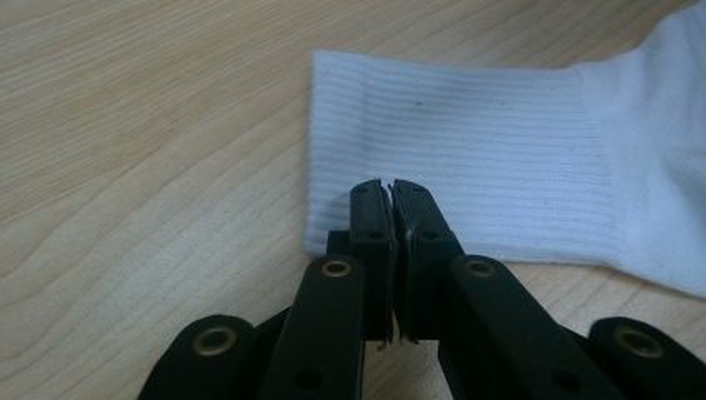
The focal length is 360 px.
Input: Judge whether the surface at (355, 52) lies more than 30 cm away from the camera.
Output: No
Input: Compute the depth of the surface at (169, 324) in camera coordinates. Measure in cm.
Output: 10.4 cm from the camera.
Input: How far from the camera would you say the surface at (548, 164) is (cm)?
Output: Roughly 11.8 cm.
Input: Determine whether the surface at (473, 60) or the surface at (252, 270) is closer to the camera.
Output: The surface at (252, 270) is nearer.
